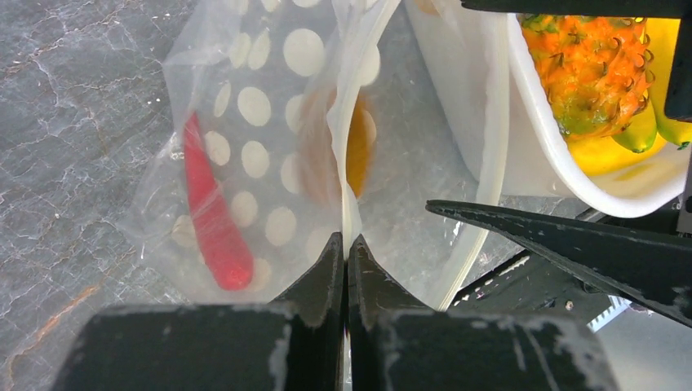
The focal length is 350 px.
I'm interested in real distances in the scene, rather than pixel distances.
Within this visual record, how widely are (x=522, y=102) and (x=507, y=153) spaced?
7.1 cm

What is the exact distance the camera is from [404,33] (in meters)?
0.373

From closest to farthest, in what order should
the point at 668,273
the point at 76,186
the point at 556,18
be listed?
the point at 668,273 < the point at 556,18 < the point at 76,186

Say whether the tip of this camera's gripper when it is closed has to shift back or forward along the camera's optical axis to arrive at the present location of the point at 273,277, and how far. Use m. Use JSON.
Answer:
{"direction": "forward", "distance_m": 0.144}

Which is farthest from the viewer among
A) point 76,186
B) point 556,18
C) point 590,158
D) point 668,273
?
point 590,158

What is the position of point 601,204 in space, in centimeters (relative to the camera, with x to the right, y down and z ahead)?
(17.8, 0.6, 24.8)

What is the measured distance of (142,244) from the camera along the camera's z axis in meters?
0.292

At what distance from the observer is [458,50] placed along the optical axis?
0.301 m

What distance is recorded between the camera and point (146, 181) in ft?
0.969

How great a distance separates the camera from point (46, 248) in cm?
27.3

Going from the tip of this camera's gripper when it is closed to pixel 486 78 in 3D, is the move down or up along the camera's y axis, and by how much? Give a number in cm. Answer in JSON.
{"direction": "up", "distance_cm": 11.1}

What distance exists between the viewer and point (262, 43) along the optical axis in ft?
0.999

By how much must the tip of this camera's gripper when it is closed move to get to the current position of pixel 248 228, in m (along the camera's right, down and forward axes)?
(-0.084, 0.008, 0.145)

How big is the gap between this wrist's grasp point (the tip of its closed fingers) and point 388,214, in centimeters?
21.2

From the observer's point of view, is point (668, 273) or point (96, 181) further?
point (96, 181)

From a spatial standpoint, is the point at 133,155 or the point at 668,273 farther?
the point at 133,155

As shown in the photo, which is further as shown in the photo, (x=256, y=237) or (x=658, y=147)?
(x=658, y=147)

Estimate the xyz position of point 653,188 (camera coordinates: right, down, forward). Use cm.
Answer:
(24.7, -0.7, 28.6)

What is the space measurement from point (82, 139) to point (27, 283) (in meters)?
0.118

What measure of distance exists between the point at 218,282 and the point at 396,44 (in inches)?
11.49

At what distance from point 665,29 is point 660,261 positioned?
12.56 inches

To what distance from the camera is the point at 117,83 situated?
0.961ft

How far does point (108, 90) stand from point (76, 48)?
4.1 centimetres

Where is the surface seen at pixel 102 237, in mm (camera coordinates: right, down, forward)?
(-203, 33, 284)

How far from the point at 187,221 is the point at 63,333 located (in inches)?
4.91

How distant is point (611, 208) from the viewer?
25.2cm

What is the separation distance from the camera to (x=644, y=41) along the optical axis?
0.807 ft
